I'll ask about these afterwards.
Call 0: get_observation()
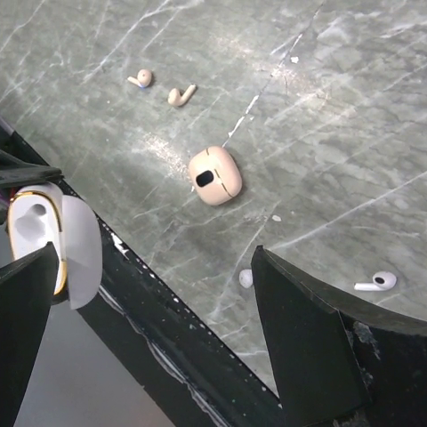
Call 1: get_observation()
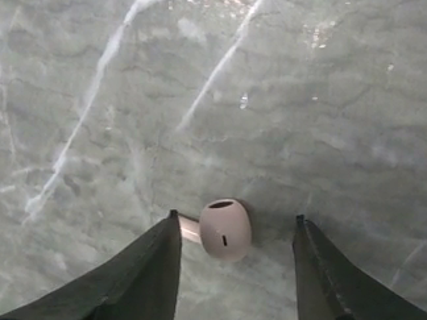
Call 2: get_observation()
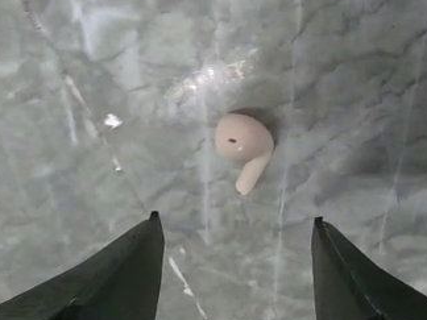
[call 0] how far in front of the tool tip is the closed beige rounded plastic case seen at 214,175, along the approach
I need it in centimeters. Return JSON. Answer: {"result_cm": 15.5}
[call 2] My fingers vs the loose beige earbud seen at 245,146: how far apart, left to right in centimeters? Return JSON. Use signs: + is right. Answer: {"right_cm": 0.2}
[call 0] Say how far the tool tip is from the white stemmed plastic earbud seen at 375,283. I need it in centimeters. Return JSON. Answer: {"result_cm": 21.9}
